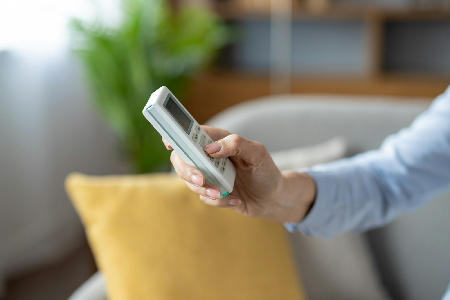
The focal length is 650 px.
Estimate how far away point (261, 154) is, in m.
0.68
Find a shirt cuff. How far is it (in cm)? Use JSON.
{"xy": [318, 206], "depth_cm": 81.2}
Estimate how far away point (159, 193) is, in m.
0.96
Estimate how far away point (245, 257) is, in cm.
95.3
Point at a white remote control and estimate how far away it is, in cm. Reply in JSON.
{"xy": [188, 138], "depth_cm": 63.7}
